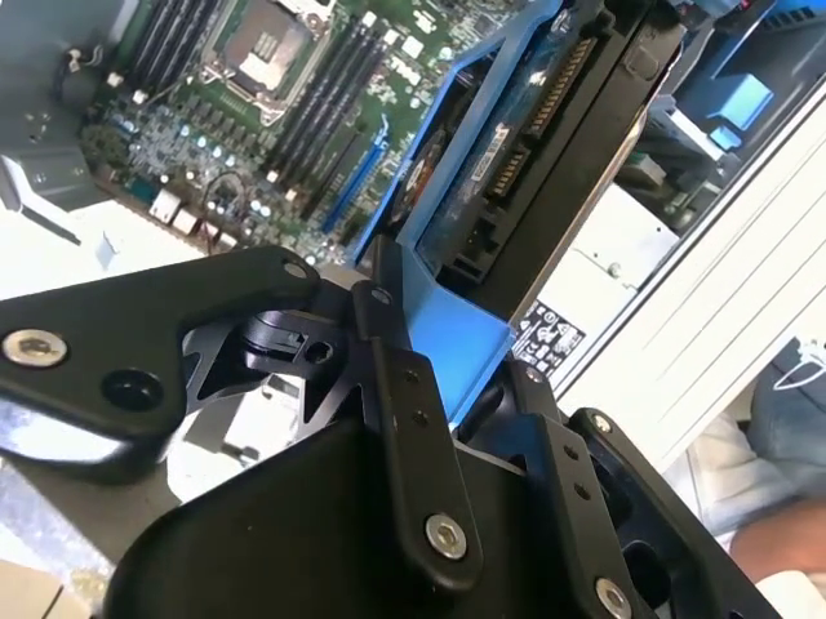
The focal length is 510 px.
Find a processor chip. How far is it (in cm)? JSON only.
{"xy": [267, 41], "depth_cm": 40.3}
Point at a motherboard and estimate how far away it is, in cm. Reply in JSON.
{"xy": [251, 121], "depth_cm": 42.2}
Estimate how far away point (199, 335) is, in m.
0.09
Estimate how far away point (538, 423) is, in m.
0.10
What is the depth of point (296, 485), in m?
0.07
